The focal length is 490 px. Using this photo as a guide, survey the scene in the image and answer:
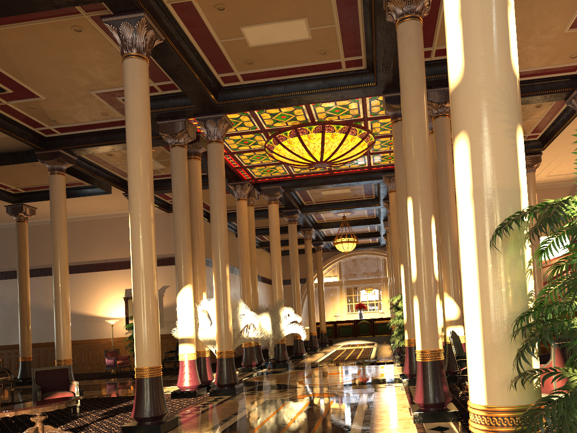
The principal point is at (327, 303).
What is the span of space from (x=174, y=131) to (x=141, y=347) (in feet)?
18.3

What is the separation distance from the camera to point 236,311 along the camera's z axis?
10.9 m

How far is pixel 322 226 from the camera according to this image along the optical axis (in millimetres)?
23847

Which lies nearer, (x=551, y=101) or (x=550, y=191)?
(x=551, y=101)

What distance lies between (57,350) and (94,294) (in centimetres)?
865

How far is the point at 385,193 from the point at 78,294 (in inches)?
500

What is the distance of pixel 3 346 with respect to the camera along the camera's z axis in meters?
19.9

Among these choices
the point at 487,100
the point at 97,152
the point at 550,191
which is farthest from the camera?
the point at 550,191

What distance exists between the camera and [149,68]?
8.91 metres

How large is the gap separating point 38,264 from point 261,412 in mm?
16441

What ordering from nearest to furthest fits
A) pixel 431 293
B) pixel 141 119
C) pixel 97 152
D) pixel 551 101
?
pixel 431 293 < pixel 141 119 < pixel 551 101 < pixel 97 152

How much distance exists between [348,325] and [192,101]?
20.4m

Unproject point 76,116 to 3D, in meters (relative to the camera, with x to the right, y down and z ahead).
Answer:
(-5.49, -4.07, 10.64)

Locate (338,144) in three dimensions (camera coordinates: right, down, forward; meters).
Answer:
(0.24, -4.00, 12.27)

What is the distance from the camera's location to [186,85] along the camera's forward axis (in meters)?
9.01

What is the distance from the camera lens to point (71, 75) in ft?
29.4

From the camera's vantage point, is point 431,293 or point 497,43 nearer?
point 497,43

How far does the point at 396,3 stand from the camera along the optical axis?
21.5ft

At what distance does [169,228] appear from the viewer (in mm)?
19264

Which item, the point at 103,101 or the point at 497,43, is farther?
the point at 103,101

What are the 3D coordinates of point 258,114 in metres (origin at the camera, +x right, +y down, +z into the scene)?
(-1.61, -4.29, 11.13)

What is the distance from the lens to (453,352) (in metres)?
8.13

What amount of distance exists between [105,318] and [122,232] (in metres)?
3.46
